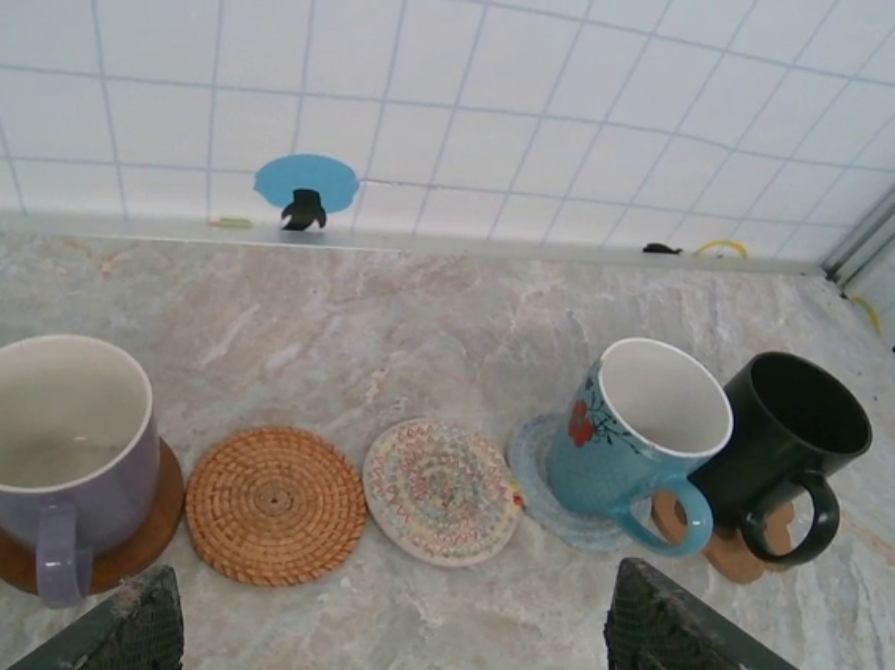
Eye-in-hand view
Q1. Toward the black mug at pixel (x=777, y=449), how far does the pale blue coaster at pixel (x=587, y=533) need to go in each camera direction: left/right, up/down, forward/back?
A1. 102 millimetres to the right; 58 millimetres up; 36 millimetres back

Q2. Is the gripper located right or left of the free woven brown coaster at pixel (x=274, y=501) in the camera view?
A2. Right

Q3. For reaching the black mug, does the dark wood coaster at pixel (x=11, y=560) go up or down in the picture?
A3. Up

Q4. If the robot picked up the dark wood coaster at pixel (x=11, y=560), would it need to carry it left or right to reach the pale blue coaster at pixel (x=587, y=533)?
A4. Right

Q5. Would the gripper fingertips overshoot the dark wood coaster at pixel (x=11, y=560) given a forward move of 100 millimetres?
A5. No

